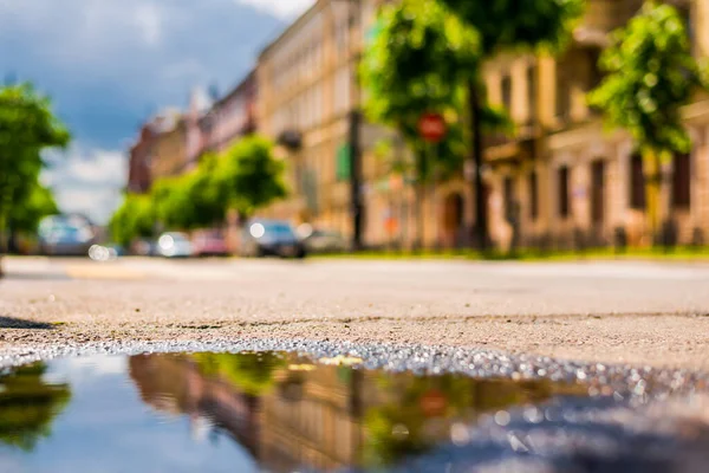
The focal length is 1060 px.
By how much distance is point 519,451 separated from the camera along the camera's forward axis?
3.31m

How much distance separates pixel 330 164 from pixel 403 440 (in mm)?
67112

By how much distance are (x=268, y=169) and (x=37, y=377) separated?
6448cm

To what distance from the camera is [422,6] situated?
35.0 metres

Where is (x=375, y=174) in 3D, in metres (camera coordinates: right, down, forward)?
(1.21, -3.62, 62.16)

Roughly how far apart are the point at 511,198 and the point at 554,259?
15915 millimetres

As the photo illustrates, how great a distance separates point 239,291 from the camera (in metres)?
14.5

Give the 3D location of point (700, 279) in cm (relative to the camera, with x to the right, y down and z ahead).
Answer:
(566, 71, 1742)

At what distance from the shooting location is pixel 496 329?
7820mm

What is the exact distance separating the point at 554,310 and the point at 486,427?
21.3 ft

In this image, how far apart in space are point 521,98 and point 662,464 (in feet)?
136

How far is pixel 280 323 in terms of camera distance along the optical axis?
28.0ft

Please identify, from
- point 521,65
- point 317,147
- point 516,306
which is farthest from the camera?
point 317,147

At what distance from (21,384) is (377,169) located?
187ft

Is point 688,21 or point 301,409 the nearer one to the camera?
point 301,409

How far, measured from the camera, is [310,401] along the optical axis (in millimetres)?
4367

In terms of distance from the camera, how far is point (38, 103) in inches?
1046

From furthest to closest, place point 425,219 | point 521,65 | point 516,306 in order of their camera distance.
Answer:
1. point 425,219
2. point 521,65
3. point 516,306

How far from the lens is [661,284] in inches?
624

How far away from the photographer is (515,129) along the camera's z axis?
132 ft

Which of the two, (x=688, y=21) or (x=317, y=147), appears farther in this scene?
(x=317, y=147)

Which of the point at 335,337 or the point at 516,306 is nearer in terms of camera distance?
the point at 335,337

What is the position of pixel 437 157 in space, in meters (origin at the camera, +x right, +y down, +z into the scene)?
(3.20, -3.02, 40.88)
